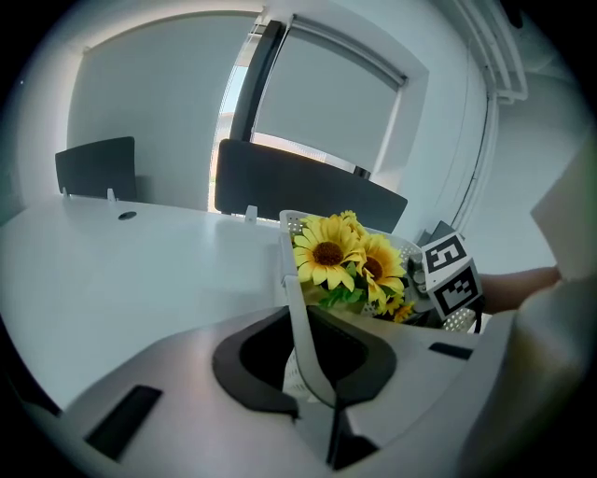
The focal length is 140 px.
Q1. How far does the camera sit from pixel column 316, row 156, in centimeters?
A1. Its depth is about 71.2 cm.

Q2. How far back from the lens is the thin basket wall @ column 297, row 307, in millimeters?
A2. It's roughly 100 mm from the lens.

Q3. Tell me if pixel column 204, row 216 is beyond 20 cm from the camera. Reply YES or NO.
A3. YES

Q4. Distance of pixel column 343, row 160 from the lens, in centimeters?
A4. It's roughly 68.5 cm from the lens.

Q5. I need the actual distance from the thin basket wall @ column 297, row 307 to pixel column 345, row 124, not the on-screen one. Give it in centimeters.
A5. I'd say 82.8 cm.

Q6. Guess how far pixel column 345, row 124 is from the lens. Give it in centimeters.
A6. 57.9 cm or so.

